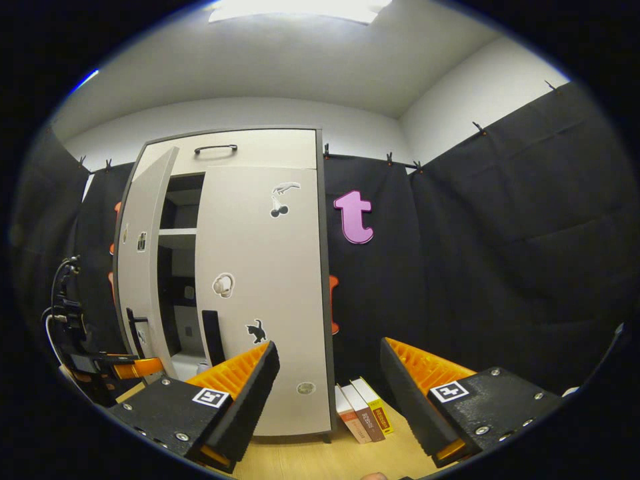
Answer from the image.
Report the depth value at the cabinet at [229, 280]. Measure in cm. 39.9 centimetres
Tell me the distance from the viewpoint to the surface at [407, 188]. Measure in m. 1.103 metres
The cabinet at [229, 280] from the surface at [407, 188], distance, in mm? 1068 millimetres
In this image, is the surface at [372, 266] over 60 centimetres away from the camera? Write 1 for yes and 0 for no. 1
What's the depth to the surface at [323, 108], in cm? 181.1 centimetres
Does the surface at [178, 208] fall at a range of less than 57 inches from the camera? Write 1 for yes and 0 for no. 1
